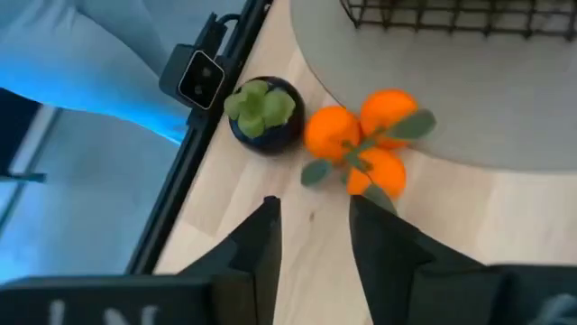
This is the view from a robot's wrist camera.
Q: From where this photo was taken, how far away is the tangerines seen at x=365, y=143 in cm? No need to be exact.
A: 21
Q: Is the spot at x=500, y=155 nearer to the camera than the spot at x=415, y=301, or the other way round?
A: spot at x=415, y=301
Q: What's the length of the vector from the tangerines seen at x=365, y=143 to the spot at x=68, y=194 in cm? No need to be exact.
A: 180
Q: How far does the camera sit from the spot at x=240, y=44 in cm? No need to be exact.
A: 30
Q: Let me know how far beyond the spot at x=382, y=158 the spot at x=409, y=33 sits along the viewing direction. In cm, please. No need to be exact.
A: 4
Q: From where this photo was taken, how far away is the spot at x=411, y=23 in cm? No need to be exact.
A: 24
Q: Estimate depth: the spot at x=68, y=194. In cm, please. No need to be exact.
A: 153
